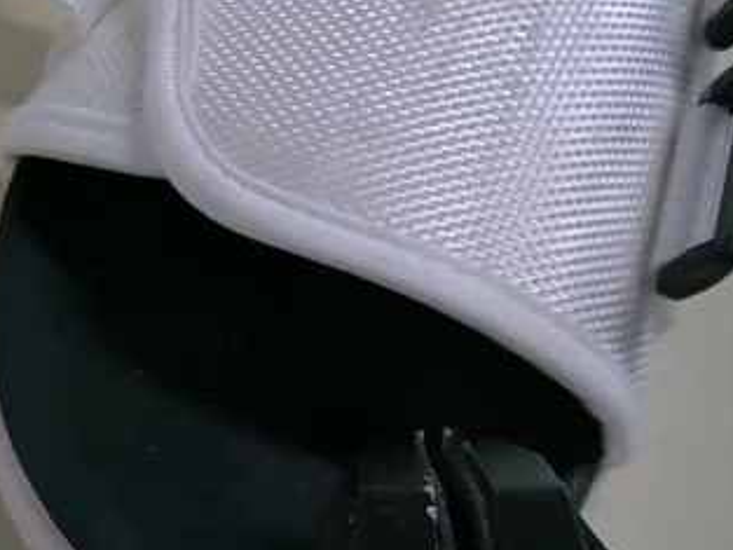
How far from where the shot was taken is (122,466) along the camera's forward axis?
0.350 ft

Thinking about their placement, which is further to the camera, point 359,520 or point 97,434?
point 97,434

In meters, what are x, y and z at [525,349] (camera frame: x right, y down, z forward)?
(0.017, 0.008, 0.100)

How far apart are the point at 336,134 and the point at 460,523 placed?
0.051 meters

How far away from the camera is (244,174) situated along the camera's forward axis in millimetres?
107

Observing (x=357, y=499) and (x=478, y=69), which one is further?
(x=478, y=69)

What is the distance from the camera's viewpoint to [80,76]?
12.6 cm

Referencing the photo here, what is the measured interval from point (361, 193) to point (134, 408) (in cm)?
3.8

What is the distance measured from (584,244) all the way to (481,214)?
0.50 inches

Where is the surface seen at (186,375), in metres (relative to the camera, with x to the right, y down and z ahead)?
(-0.022, 0.012, 0.113)

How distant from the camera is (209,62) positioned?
116 mm

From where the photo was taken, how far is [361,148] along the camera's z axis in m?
0.106

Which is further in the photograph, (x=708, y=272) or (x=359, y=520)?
(x=708, y=272)

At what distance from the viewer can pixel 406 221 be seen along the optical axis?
0.332 feet

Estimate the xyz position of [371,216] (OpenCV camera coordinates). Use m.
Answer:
(0.000, -0.006, 0.102)

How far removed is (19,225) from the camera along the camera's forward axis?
0.127m

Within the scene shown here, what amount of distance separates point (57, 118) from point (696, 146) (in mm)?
82

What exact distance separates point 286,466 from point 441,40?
53mm

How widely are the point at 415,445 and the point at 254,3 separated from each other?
0.201 ft

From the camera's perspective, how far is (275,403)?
0.358 feet

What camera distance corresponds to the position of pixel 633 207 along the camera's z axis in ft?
0.366
